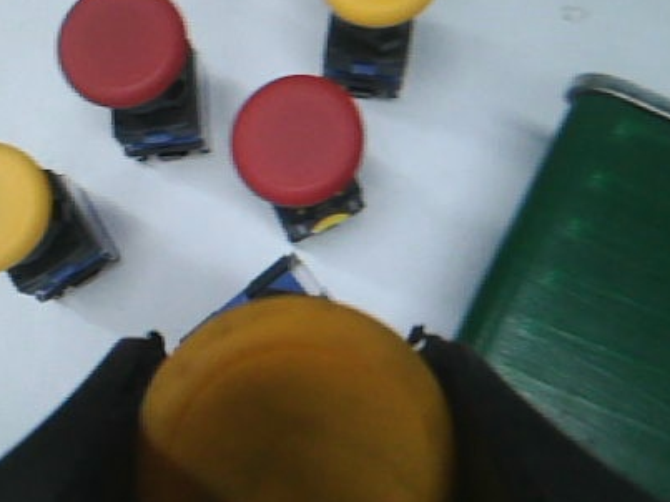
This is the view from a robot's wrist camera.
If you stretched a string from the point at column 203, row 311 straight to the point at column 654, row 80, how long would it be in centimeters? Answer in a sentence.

They're about 18.5 centimeters apart.

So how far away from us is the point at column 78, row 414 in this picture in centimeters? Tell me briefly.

9.6 centimeters.

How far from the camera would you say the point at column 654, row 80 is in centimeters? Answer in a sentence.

The depth is 30.4 centimeters.

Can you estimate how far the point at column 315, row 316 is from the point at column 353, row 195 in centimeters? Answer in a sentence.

My estimate is 16.5 centimeters.

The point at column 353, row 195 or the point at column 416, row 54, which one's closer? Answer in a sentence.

The point at column 353, row 195 is the nearer one.

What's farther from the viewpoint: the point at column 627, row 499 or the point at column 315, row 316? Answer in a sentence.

The point at column 315, row 316 lies farther out.

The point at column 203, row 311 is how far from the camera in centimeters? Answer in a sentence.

The depth is 29.7 centimeters.

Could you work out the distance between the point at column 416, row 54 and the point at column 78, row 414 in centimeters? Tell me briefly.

About 24.0 centimeters.

